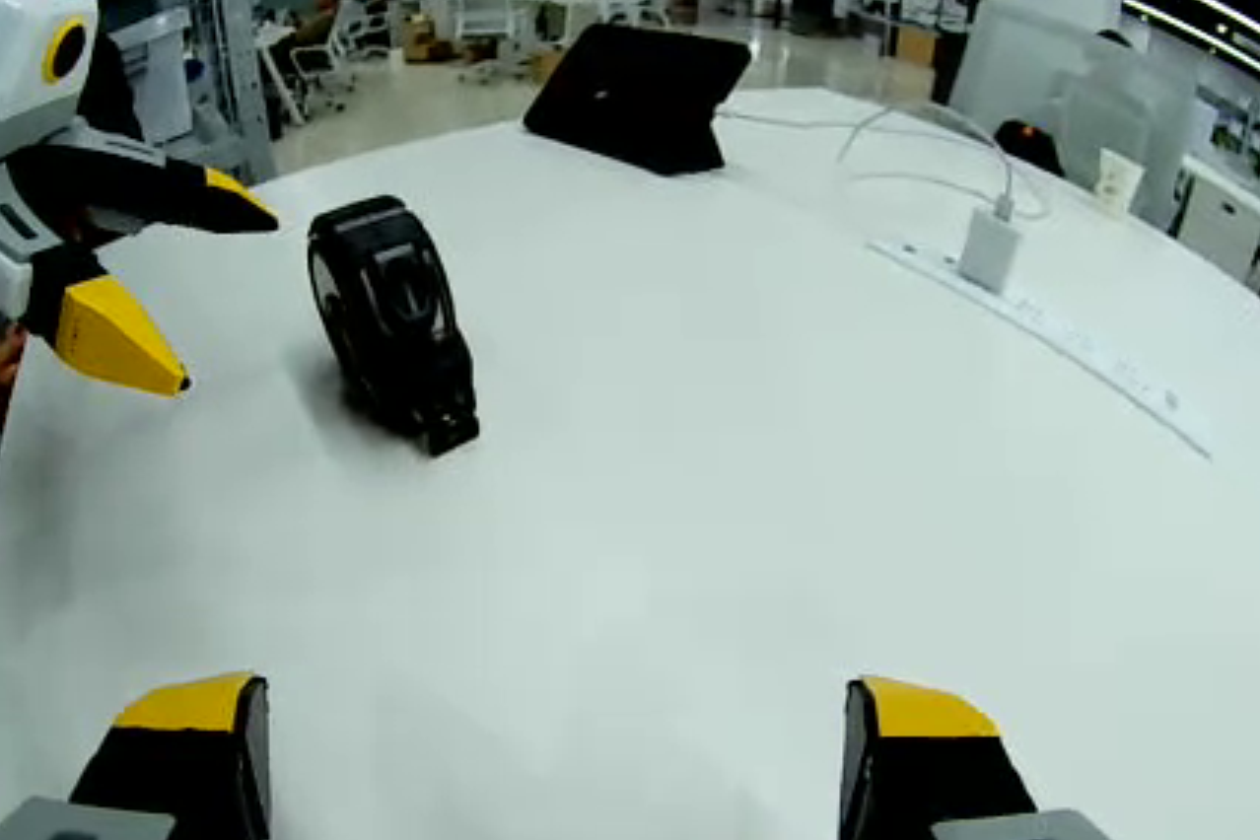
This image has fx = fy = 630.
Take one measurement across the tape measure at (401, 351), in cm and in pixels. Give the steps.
True size: about 10.8 cm
Edges: (353, 206), (435, 453)
Size in pixels = sqrt((435 - 353)^2 + (453 - 206)^2) = 260 px
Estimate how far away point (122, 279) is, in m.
0.42
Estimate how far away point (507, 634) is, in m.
0.19
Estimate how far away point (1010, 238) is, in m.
0.34
